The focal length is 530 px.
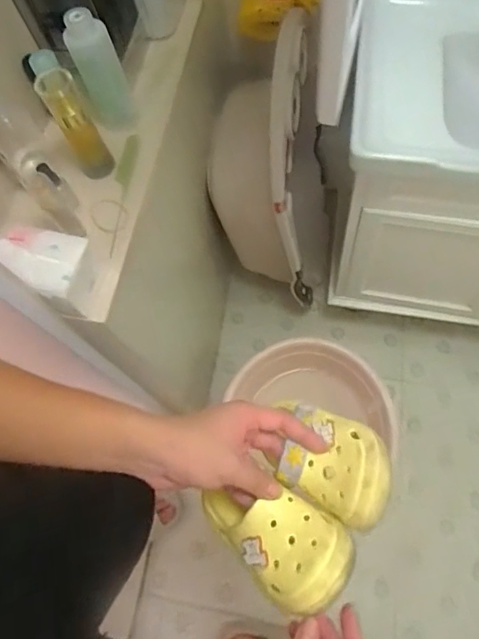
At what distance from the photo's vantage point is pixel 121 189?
0.80 m

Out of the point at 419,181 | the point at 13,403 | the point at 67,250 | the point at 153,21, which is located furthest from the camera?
the point at 153,21

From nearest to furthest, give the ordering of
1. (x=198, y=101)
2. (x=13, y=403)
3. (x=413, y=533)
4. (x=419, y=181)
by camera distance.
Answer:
1. (x=13, y=403)
2. (x=419, y=181)
3. (x=198, y=101)
4. (x=413, y=533)

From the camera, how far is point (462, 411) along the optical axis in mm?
1413

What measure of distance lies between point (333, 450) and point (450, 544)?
99.3 centimetres

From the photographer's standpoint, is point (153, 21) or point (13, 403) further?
point (153, 21)

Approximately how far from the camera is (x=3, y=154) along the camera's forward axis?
71.6 cm

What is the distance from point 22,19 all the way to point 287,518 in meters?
0.76

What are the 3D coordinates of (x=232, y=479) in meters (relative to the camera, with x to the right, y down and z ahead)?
(-0.006, 0.127, 0.480)

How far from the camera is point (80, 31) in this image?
66.2 centimetres

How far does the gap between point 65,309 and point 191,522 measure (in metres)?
0.86

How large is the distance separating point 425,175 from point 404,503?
2.866 feet

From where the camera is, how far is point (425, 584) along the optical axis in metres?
1.35

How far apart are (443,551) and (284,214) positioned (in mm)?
870

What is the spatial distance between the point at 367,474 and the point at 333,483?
0.110ft

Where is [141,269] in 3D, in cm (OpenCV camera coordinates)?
(-22.0, -12.2, 118.3)

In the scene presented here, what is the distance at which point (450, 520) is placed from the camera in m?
1.33

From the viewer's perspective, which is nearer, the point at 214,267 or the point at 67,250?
the point at 67,250

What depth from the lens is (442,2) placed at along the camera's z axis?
901 millimetres

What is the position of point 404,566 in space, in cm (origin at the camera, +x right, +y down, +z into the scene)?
(38.5, 55.1, 136.8)

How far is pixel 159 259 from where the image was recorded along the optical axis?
1.26 metres

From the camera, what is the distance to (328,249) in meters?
1.62

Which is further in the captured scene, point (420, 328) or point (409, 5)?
point (420, 328)
